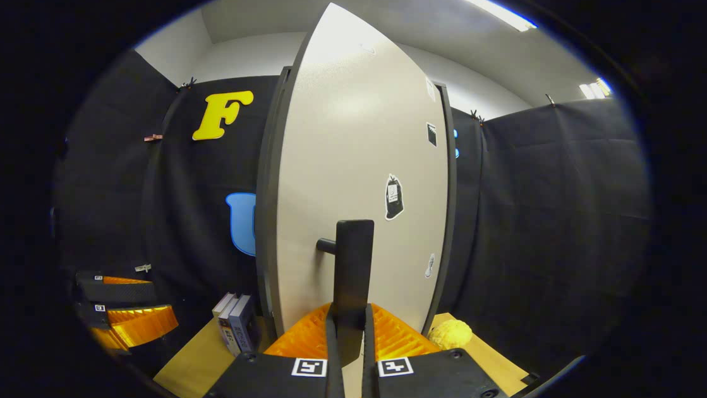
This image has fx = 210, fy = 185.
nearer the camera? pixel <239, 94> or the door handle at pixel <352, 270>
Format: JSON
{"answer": "door handle at pixel <352, 270>"}
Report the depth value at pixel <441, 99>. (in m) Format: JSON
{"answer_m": 0.395}
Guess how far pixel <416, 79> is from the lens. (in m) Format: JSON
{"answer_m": 0.300}
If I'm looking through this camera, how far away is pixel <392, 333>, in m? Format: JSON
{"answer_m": 0.085}
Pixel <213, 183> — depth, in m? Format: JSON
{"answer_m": 0.788}
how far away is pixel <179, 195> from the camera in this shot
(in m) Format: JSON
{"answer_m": 0.739}
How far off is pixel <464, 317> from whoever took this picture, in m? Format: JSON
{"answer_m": 0.921}
